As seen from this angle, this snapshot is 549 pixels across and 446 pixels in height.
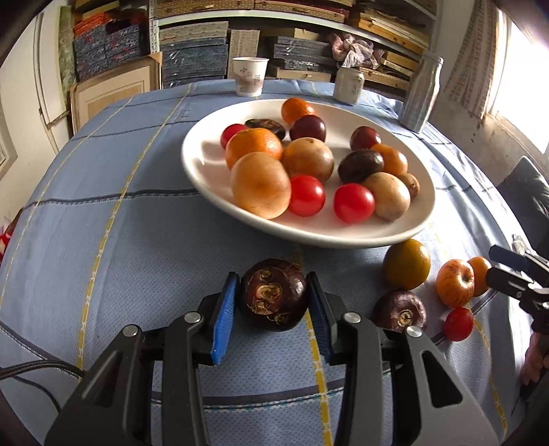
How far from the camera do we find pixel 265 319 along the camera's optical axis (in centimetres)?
9.9

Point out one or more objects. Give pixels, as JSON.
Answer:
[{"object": "dark water chestnut", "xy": [273, 294]}]

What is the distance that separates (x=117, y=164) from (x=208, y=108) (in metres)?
0.192

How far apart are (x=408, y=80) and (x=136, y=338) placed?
1736 mm

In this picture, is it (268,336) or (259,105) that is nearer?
(268,336)

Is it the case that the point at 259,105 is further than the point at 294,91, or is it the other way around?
the point at 294,91

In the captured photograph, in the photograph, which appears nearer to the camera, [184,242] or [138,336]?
[138,336]

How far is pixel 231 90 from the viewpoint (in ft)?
1.293

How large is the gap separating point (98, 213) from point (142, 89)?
113.5 centimetres

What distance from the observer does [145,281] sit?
0.123 meters

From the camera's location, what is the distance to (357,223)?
14.9cm

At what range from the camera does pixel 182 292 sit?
4.82 inches

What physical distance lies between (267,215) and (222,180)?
0.070 m

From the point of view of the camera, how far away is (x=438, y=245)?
16.5cm

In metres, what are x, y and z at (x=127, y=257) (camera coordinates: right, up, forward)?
(-0.109, -0.024, 0.132)

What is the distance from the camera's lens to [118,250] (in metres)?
0.134

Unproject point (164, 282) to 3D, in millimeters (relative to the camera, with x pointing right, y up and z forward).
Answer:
(-71, -38, 125)

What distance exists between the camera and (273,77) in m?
1.055
